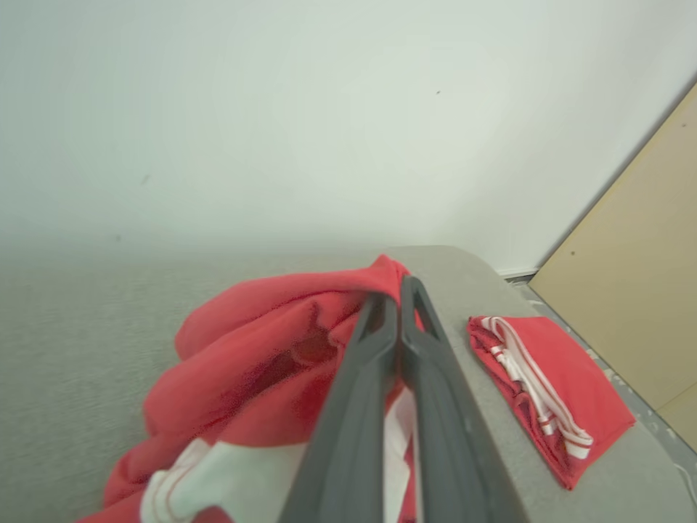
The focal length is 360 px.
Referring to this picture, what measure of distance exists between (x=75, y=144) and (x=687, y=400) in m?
1.534

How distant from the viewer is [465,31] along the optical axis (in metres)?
0.510

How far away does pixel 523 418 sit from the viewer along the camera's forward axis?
326 millimetres

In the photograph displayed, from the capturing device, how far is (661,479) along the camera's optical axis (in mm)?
355

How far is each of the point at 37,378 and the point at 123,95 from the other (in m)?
0.297

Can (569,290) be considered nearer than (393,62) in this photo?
No

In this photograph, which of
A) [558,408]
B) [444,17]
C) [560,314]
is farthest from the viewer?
[560,314]

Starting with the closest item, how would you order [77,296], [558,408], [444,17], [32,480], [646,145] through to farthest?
[32,480] → [77,296] → [558,408] → [444,17] → [646,145]

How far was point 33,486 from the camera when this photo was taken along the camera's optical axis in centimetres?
17.7

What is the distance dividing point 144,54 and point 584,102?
851 mm

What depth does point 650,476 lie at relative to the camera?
352 mm

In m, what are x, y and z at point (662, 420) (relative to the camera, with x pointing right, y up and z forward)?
(1.016, -0.517, 0.982)

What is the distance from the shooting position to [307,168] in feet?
1.784

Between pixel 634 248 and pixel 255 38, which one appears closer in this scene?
pixel 255 38

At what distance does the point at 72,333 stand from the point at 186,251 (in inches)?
11.96

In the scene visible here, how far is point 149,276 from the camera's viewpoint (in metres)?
0.321

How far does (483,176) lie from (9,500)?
2.675ft

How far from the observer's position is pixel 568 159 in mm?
877

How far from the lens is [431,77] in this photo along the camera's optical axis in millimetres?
536

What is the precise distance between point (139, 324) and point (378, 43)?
1.432 ft

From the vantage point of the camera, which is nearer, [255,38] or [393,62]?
[255,38]

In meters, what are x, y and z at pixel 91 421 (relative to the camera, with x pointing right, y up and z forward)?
(-0.151, -0.094, 0.210)

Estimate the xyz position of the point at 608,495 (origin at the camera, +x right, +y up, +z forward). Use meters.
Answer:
(0.262, -0.236, 0.308)
